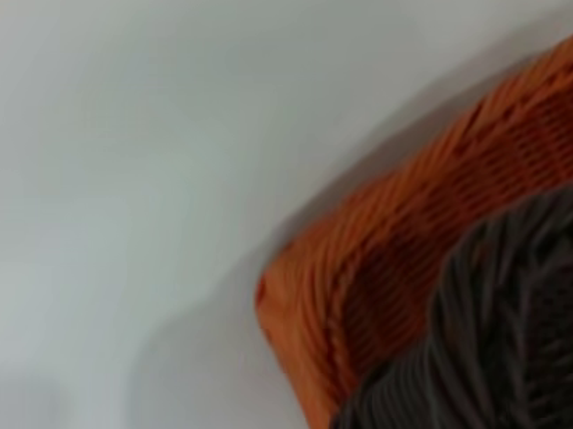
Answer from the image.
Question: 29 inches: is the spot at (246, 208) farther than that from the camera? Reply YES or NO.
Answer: NO

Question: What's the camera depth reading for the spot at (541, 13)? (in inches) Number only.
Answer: 16.8

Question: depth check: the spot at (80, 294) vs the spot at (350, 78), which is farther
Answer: spot at (350, 78)

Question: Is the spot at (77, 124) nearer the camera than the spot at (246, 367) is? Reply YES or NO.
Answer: YES

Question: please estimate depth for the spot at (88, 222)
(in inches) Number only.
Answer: 12.0

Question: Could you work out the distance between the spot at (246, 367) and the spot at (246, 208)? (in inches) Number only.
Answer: 2.6

